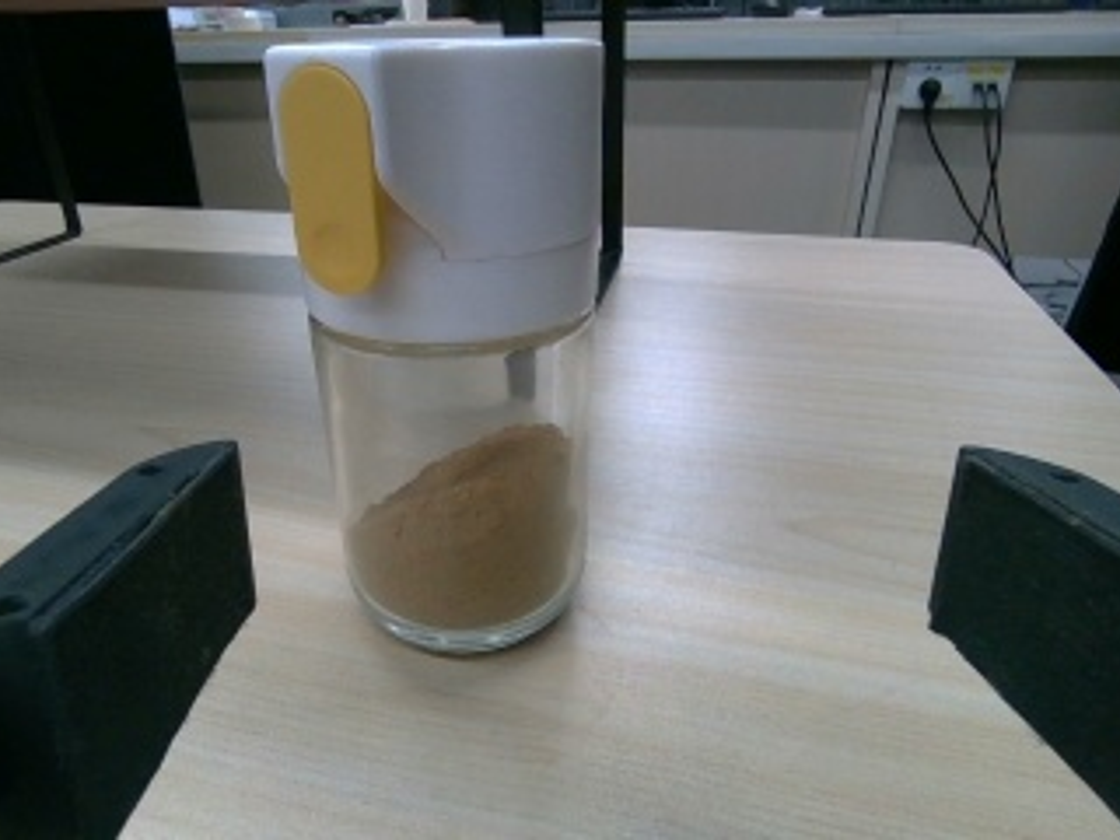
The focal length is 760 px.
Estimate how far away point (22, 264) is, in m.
0.49
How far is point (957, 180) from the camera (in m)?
1.39
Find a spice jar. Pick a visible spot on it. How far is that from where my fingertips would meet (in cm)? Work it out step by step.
Where the fingertips would meet: at (576, 479), depth ≈ 11.2 cm
Spice jar: at (439, 131), depth ≈ 11.8 cm
Ahead = object depth − fingertip depth = 11.8 − 11.2 = 0.6 cm
Right of the fingertips ≈ -2.1 cm
Down from the fingertips ≈ -5.4 cm
Total distance = √(ahead² + right² + down²) = √(0.6² + (-2.1)² + (-5.4)²) = 5.8 cm
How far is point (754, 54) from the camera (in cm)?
134.0
